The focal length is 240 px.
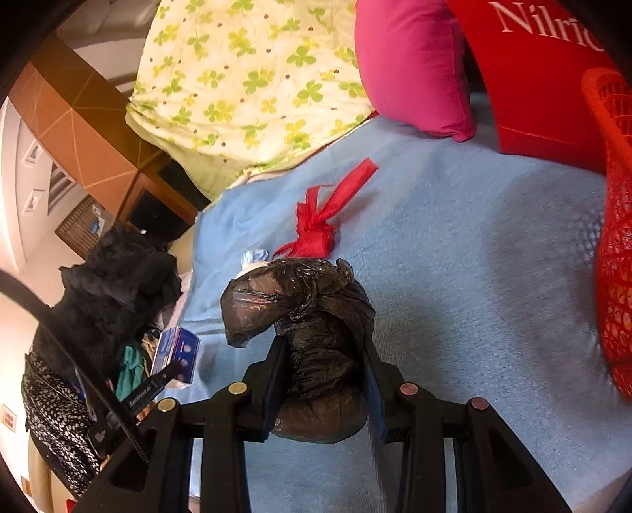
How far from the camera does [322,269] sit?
0.13m

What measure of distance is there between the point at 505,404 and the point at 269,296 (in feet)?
0.55

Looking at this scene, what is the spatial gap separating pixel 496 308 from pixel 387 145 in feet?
1.20

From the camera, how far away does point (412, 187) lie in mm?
271

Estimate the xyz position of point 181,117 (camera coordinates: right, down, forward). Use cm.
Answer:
(-60.1, -69.8, 74.9)

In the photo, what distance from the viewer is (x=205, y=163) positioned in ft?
3.06

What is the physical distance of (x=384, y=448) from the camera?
14.2 centimetres

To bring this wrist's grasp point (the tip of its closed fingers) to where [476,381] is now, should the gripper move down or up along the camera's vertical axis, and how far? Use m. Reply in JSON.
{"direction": "down", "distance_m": 0.035}

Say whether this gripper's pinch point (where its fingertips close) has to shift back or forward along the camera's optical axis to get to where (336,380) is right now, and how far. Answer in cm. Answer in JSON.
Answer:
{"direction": "back", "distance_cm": 3.0}

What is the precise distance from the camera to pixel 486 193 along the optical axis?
0.20 metres

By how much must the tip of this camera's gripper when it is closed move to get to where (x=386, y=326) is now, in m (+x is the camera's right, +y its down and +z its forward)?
(0.057, 0.005, 0.072)

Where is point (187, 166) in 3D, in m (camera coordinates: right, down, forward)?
(-0.626, -0.530, 0.933)

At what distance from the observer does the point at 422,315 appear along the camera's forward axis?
187 mm

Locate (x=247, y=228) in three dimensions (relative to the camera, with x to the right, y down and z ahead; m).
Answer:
(-0.188, -0.129, 0.604)

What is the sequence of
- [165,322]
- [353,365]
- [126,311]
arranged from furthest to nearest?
[165,322]
[126,311]
[353,365]

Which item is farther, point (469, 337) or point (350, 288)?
point (469, 337)

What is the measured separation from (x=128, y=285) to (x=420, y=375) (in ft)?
2.46

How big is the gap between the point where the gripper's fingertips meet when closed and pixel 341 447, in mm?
107

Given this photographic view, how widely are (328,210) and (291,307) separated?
21.0 centimetres

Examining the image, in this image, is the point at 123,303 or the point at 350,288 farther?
the point at 123,303

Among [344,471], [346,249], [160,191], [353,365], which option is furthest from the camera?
[160,191]

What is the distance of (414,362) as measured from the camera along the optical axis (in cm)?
16.8

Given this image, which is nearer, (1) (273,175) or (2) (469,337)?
(2) (469,337)

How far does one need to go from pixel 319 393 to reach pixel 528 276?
0.18 meters

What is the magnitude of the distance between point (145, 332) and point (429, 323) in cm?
82.1

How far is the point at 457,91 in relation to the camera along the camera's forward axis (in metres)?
0.22

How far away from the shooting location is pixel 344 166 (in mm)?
436
